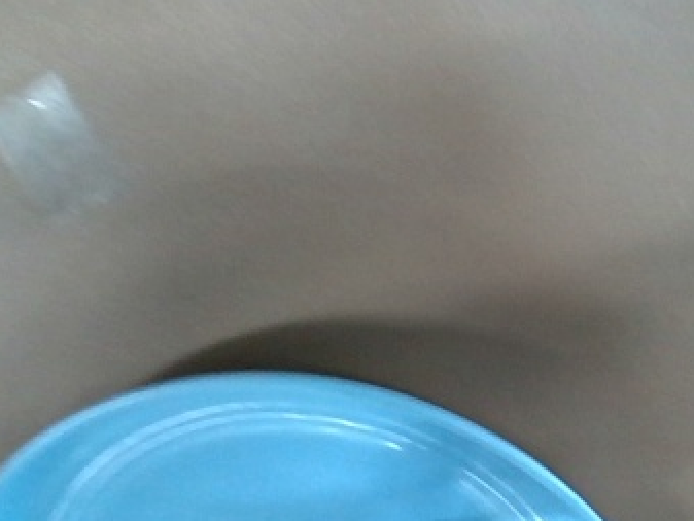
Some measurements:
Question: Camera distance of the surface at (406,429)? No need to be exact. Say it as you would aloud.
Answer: Seven inches

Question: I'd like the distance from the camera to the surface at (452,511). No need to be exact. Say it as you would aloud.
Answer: Eight inches

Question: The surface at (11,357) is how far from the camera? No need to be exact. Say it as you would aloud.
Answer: Eight inches

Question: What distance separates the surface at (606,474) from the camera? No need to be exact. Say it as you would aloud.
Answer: Eight inches

